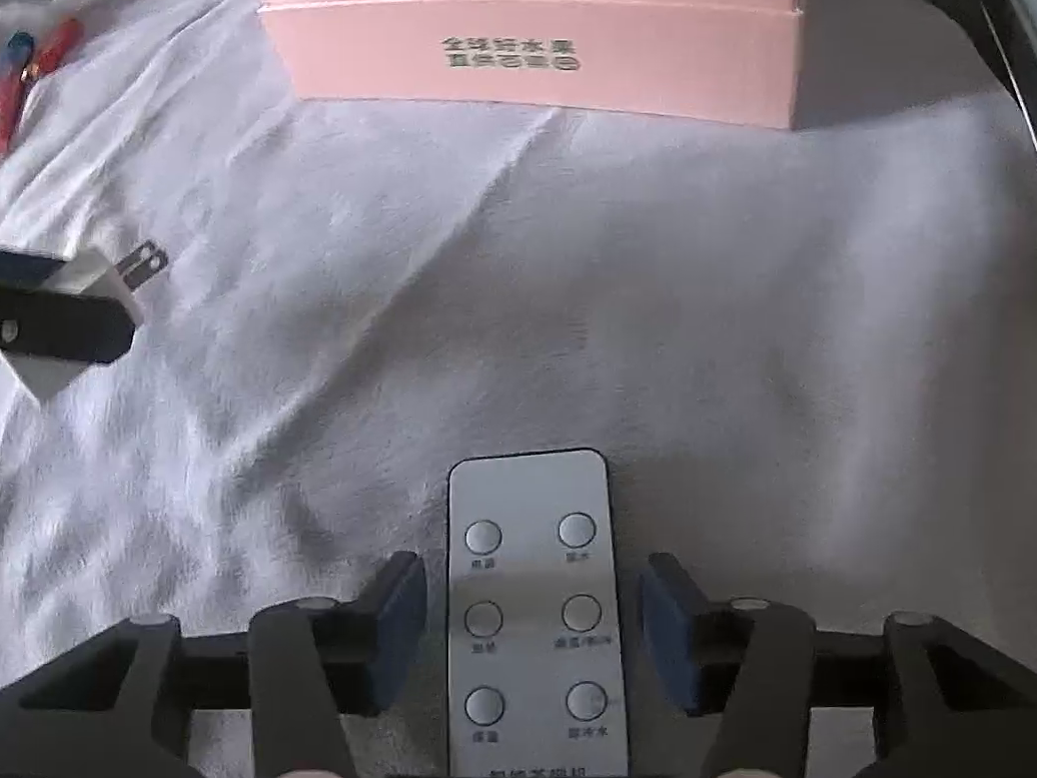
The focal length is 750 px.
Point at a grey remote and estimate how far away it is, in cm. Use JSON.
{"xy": [535, 620], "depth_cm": 15.6}
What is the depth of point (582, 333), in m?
0.203
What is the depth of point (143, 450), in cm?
20.5
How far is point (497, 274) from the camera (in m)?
0.219
